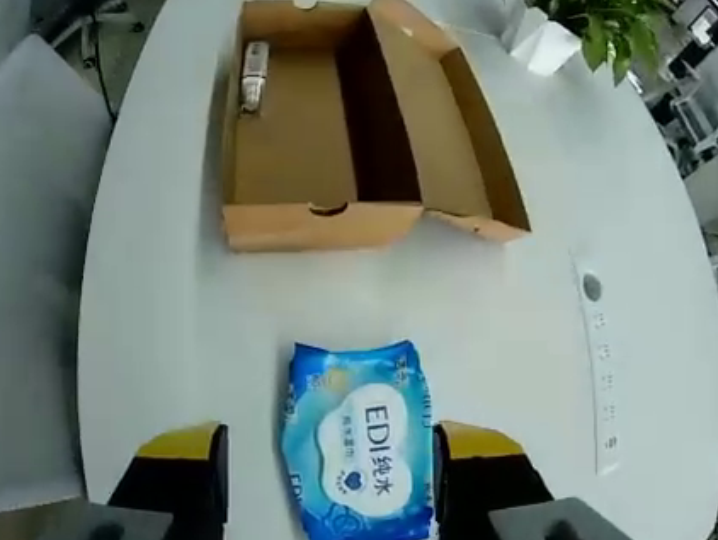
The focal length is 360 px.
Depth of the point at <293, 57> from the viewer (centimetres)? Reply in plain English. The distance from the camera to the point at <293, 57> is 41.4 centimetres.
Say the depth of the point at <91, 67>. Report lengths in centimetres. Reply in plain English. The distance from the camera to the point at <91, 67> is 120.7 centimetres.
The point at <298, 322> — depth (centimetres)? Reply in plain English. From the lens, the point at <298, 322> is about 31.6 centimetres away.
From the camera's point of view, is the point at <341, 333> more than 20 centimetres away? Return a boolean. true
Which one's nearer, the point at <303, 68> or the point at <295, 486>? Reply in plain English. When the point at <303, 68> and the point at <295, 486> are compared by distance to the camera, the closer is the point at <295, 486>.
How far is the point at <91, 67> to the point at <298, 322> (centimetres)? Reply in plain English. Measured in 3D, the distance from the point at <91, 67> to the point at <298, 322> is 188.9 centimetres.
